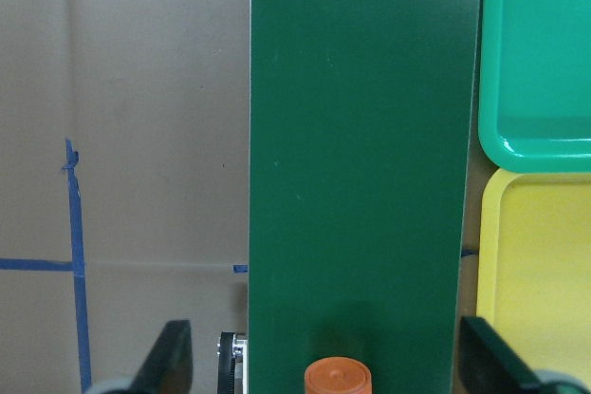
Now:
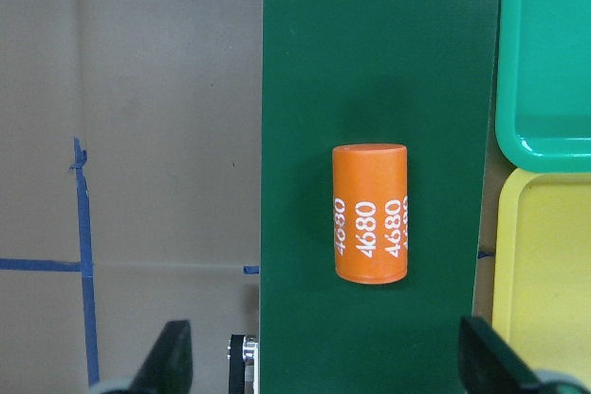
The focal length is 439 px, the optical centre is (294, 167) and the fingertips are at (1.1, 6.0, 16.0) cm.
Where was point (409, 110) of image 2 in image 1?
[391, 115]
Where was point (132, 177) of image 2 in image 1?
[123, 177]
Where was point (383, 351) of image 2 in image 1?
[370, 351]
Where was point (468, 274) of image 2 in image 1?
[450, 273]
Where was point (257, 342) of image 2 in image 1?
[246, 340]
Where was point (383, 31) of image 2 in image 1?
[366, 39]
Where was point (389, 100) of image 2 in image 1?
[372, 106]
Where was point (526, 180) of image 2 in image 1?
[508, 180]
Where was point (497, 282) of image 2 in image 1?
[481, 280]
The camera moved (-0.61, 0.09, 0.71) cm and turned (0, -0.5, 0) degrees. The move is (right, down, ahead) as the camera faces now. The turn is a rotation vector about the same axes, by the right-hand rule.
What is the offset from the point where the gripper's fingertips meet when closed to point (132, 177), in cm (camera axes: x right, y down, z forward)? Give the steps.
In image 1: (123, 177)
Lens distortion: small
Without the rotation = (123, 177) rotated by (0, 0.5, 0) degrees = (127, 177)
Disparity in x = 127 - 132 = -5 px, too small to triangulate
Depth by eye ≈ 37.1 cm
Right of the camera = (x - centre x) * depth / focal length = (132 - 294) * 37.1 / 439 = -13.7 cm
Down from the camera = (y - centre y) * depth / focal length = (177 - 167) * 37.1 / 439 = 0.8 cm
Offset = (right, down, depth) - fingertips = (-13.7, 0.8, 37.1) - (1.1, 6.0, 16.0) = (-14.8, -5.2, 21.1) cm
Would the fingertips close on that exact spot? no
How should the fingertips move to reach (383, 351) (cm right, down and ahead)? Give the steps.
In image 1: (370, 351)
Lens distortion: small
Without the rotation = (370, 351) rotated by (0, 0.5, 0) degrees = (374, 351)
Disparity in x = 374 - 383 = -9 px, too small to triangulate
Depth by eye ≈ 31.0 cm
Right of the camera = (x - centre x) * depth / focal length = (383 - 294) * 31.0 / 439 = 6.3 cm
Down from the camera = (y - centre y) * depth / focal length = (351 - 167) * 31.0 / 439 = 13.0 cm
Offset = (right, down, depth) - fingertips = (6.3, 13.0, 31.0) - (1.1, 6.0, 16.0) = (5.2, 7.0, 15.0) cm
Would the fingertips close on that exact spot? no
